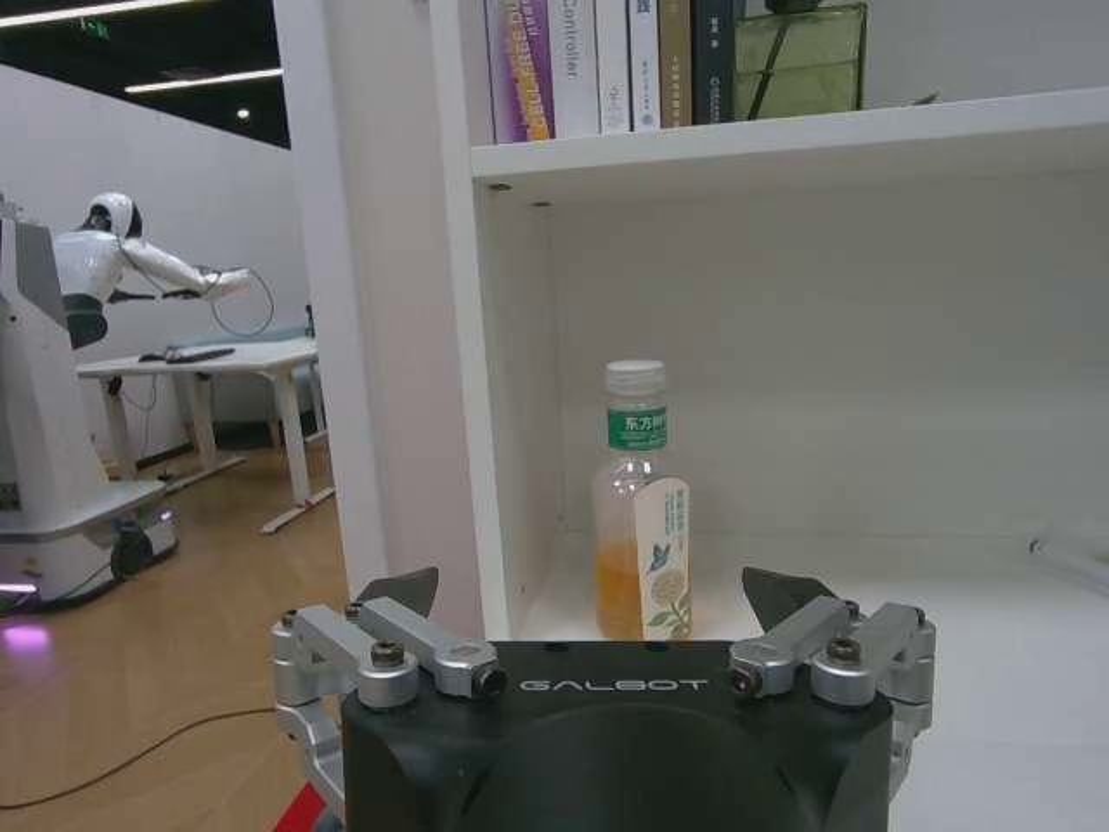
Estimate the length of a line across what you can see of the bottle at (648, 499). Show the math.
Actual span ≈ 6.4 cm
Endpoints: (593, 500), (687, 499)
Span in the image = √((687 − 593)² + (500 − 499)²) = 94 px
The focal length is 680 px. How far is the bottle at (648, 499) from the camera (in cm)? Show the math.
Distance from the camera = focal length × actual span / span in the image = 680 × 6.4 / 94 = 46.3 cm
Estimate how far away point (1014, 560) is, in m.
0.586
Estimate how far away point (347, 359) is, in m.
0.722
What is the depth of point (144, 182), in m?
3.958
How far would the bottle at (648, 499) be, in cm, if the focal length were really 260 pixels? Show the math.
Distance from the camera = focal length × actual span / span in the image = 260 × 6.4 / 94 = 17.7 cm
